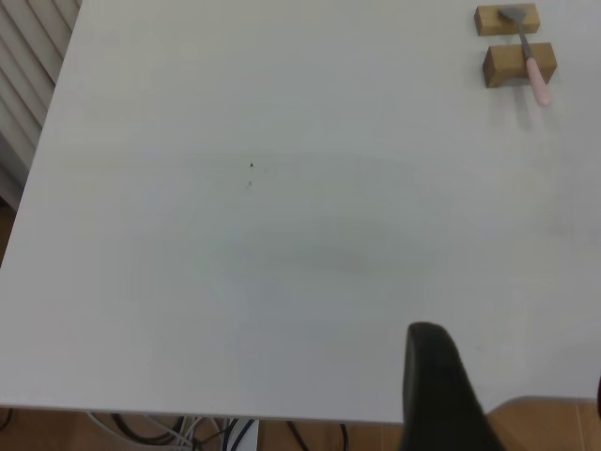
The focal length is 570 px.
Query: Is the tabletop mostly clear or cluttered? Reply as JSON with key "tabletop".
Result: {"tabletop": "mostly clear"}
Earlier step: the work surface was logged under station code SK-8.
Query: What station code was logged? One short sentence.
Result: The station code logged was SK-8.
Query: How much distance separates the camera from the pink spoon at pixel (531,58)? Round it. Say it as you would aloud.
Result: Fifty-six centimetres
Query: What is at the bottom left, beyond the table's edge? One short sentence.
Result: There are some black and white cables there.
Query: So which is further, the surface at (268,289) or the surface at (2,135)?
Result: The surface at (2,135)
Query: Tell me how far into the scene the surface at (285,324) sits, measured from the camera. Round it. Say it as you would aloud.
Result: Forty-eight centimetres
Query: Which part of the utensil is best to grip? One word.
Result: Handle
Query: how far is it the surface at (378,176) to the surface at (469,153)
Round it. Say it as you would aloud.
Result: Nine centimetres
